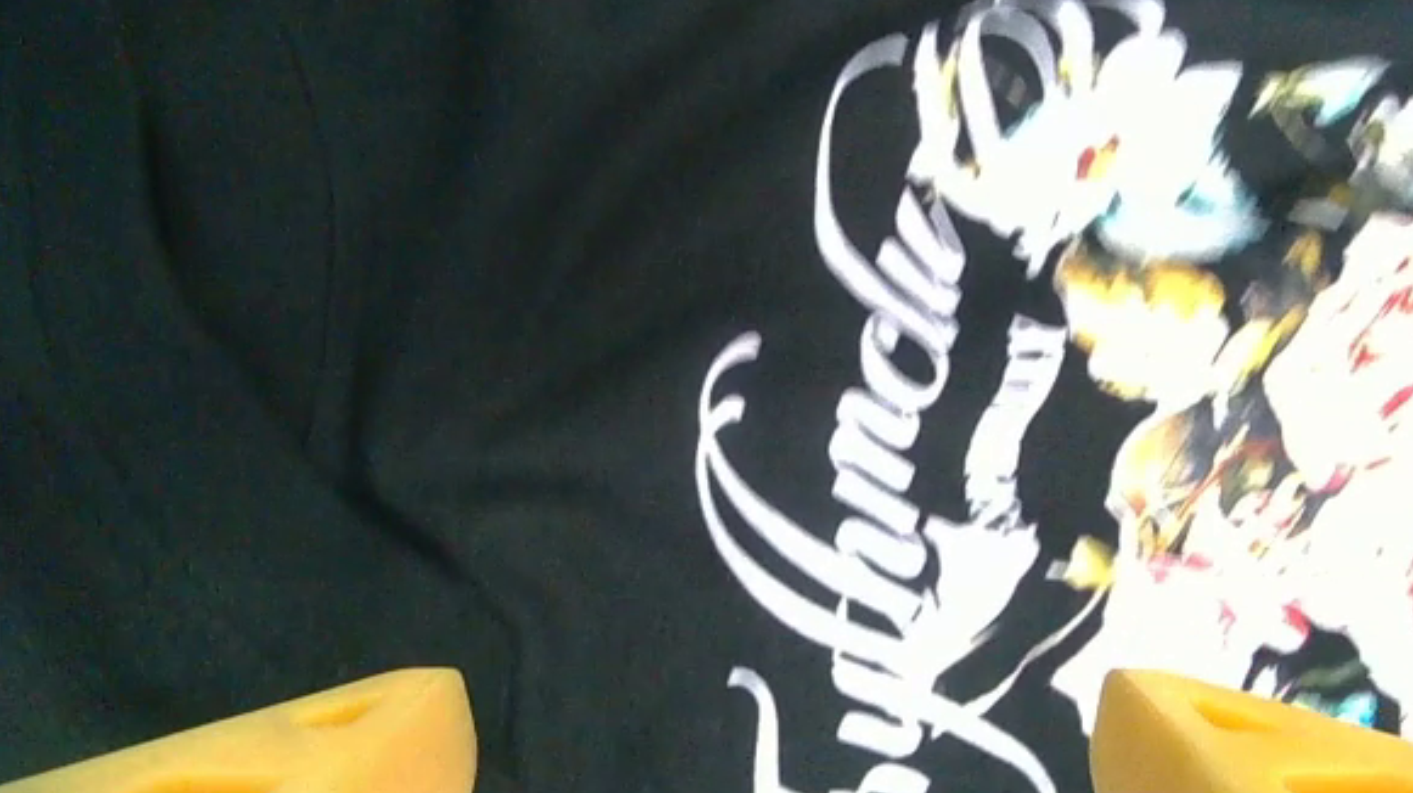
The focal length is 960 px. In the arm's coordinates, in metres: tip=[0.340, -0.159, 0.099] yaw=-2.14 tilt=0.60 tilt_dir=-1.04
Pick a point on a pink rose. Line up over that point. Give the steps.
Pink rose: at (1406, 368)
Where the gripper would land: (654, 599)
Error right in the picture: about 0.163 m
Error up in the picture: about 0.042 m
Picture right, in the arm's axes = (cos(yaw), sin(yaw)) = (cos(-2.14), sin(-2.14)) = (-0.539, -0.842)
Picture up, in the arm's axes = (-sin(yaw), cos(yaw)) = (0.842, -0.539)
Move = error right * picture right + error up * picture up = 0.163 * (-0.539, -0.842) + 0.042 * (0.842, -0.539) = (-0.052, -0.160) m
Goal = tip + move = (0.340, -0.159) + (-0.052, -0.160) = (0.288, -0.319) m
Distance to move = sqrt((-0.052)^2 + (-0.160)^2) = 0.168 m
Lined up before moving (within 0.02 m)? 0.168 >= 0.02, so no
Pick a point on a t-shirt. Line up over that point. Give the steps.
T-shirt: at (786, 283)
Where the gripper would land: (654, 599)
Error right in the picture: about 0.025 m
Error up in the picture: about 0.057 m
Picture right, in the arm's axes = (cos(yaw), sin(yaw)) = (cos(-2.14), sin(-2.14)) = (-0.539, -0.842)
Picture up, in the arm's axes = (-sin(yaw), cos(yaw)) = (0.842, -0.539)
Move = error right * picture right + error up * picture up = 0.025 * (-0.539, -0.842) + 0.057 * (0.842, -0.539) = (0.035, -0.052) m
Goal = tip + move = (0.340, -0.159) + (0.035, -0.052) = (0.375, -0.211) m
Distance to move = sqrt(0.035^2 + (-0.052)^2) = 0.063 m
Lined up before moving (within 0.02 m)? 0.063 >= 0.02, so no
